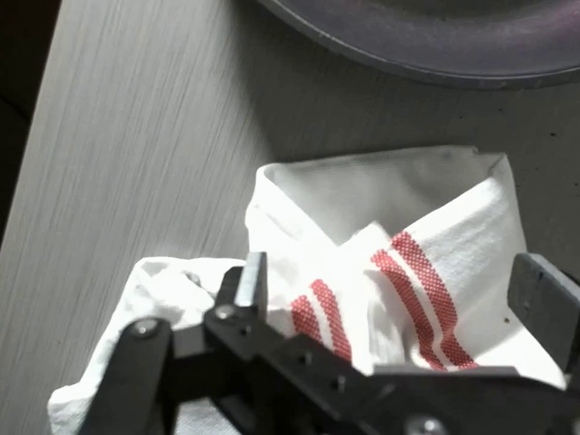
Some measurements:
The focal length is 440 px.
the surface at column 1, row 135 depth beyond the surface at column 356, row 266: 41 in
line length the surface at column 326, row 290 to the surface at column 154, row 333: 4 in
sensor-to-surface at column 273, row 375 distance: 4 in
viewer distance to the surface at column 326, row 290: 8 in
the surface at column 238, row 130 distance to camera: 10 in
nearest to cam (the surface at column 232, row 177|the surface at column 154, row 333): the surface at column 154, row 333
